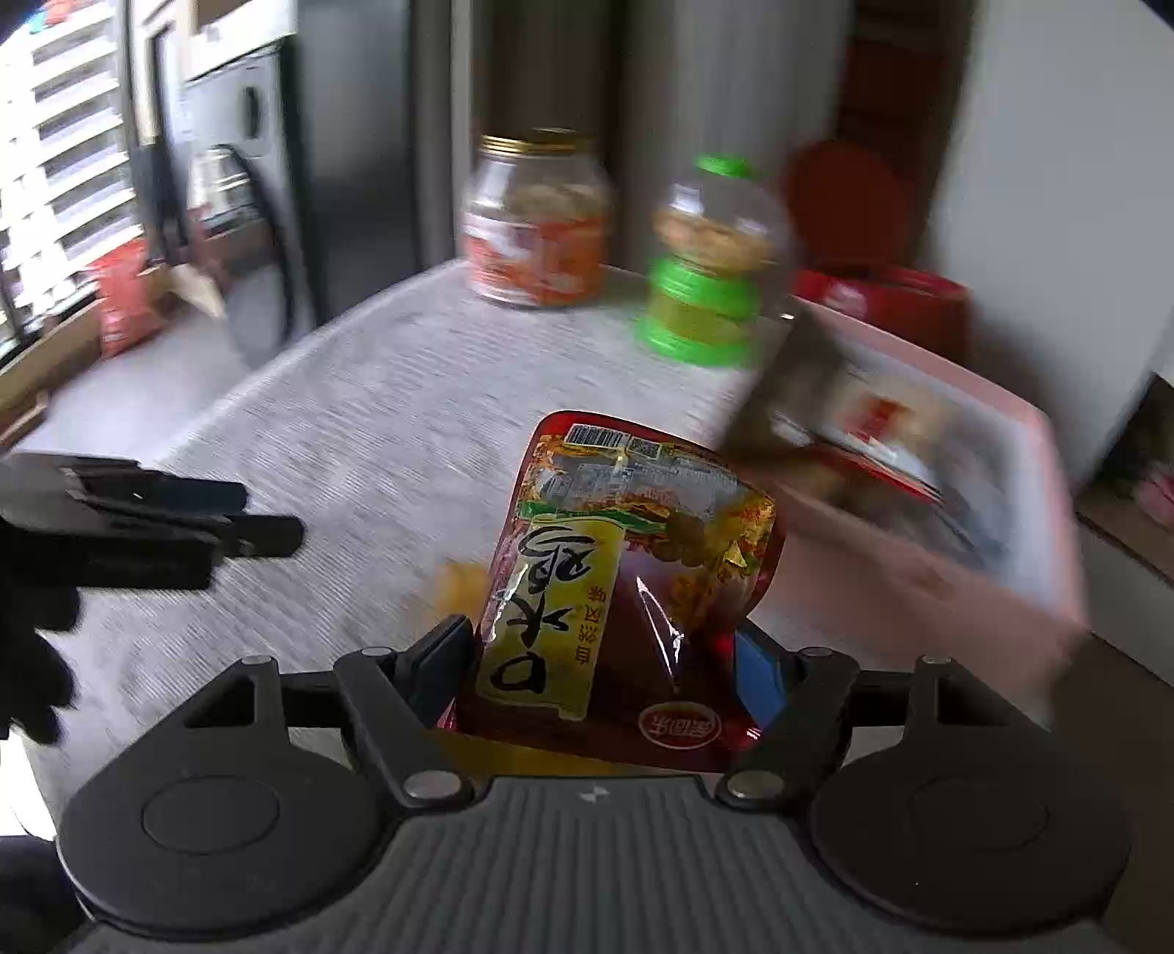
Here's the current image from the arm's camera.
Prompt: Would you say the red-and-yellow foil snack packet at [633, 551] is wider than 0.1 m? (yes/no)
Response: no

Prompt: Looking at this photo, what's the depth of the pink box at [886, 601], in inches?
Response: Somewhere near 8.8 in.

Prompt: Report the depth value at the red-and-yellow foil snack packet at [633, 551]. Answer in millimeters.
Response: About 126 mm.

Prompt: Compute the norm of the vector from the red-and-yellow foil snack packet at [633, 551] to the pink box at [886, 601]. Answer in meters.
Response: I get 0.164 m.

